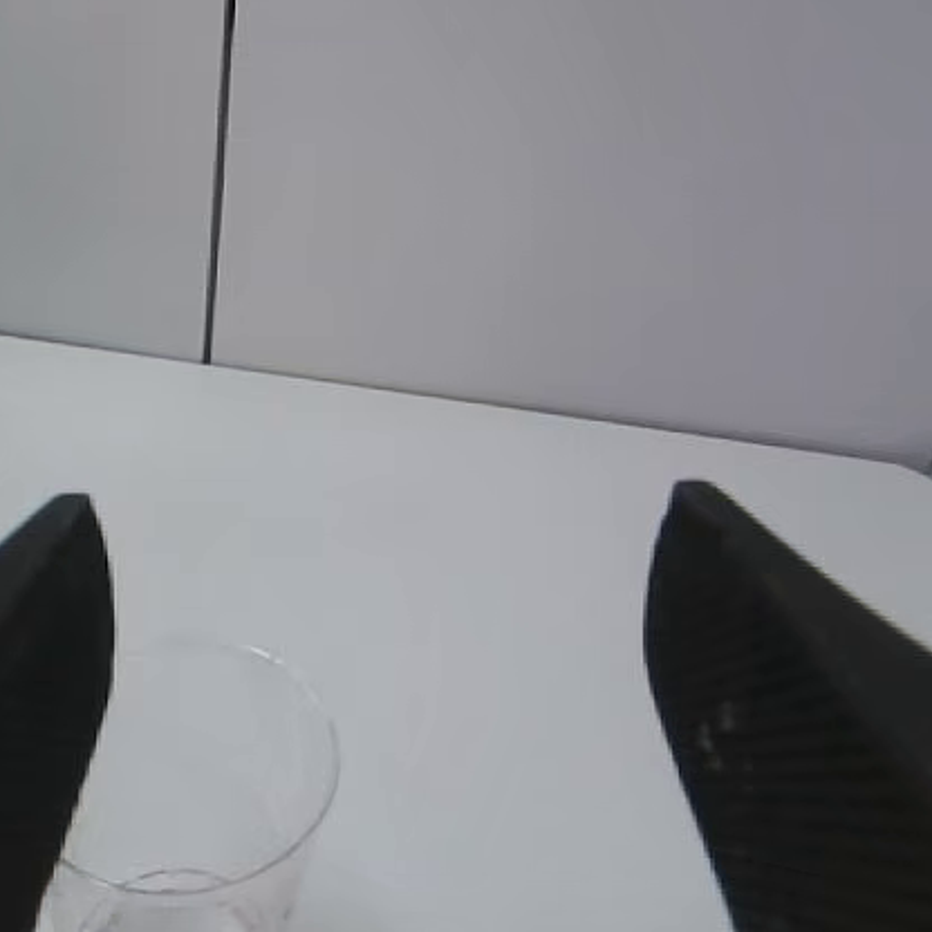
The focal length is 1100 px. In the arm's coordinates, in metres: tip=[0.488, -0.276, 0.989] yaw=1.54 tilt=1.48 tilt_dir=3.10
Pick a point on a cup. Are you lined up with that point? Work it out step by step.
Cup: pixel (198, 800)
Going straight down, the gripper lands: below the image
Offset right in the image ≈ -0.031 m
Offset up in the image ≈ 0.138 m
Image right, in the arm's axes = (cos(yaw), sin(yaw)) = (cos(1.54), sin(1.54)) = (0.031, 1.000)
Image up, in the arm's axes = (-sin(yaw), cos(yaw)) = (-1.000, 0.031)
Move = offset right × image right + offset up × image up = -0.031 × (0.031, 1.000) + 0.138 × (-1.000, 0.031) = (-0.139, -0.027) m
New position = tip + move = (0.488, -0.276) + (-0.139, -0.027) = (0.349, -0.303) m
Distance to move = √((-0.139)² + (-0.027)²) = 0.142 m
Lined up (within 0.02 m)? 0.142 ≥ 0.02, so no
